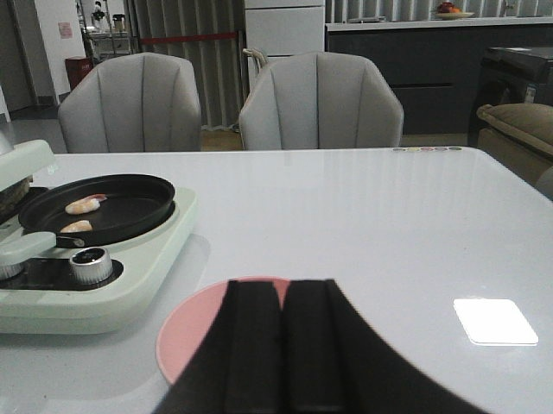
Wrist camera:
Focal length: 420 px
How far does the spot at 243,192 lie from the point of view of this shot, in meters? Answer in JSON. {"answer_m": 0.713}
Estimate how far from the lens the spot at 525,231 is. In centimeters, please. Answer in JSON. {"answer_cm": 55.8}
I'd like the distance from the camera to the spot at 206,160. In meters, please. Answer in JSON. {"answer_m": 0.882}
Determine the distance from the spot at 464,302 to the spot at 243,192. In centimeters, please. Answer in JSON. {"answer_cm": 39.1}
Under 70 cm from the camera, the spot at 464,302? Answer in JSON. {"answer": true}
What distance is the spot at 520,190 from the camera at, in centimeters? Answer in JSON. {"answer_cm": 68.6}
